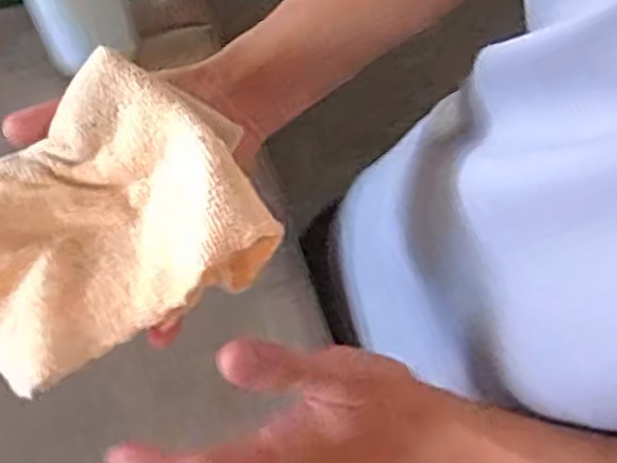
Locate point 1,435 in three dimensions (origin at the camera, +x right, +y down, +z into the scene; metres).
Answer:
(-0.220, 0.143, 0.575)

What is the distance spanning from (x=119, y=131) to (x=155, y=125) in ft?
0.06

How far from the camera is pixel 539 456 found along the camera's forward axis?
14.05 inches

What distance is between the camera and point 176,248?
352 millimetres

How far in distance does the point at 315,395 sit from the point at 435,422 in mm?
56

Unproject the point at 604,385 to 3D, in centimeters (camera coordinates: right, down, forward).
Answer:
(11.3, 5.7, 31.4)

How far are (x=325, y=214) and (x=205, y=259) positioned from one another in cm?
50.7

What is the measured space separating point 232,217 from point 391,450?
0.13 metres

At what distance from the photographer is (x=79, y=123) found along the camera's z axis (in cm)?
36.6

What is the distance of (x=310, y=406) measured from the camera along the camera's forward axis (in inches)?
14.13

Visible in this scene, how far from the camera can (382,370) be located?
1.218 ft

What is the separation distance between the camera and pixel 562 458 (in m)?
0.36

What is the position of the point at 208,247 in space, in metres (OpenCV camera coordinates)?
(-0.044, 0.006, 0.340)

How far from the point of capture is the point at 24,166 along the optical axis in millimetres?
368

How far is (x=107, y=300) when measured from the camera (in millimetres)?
351

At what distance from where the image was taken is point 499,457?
0.36 m
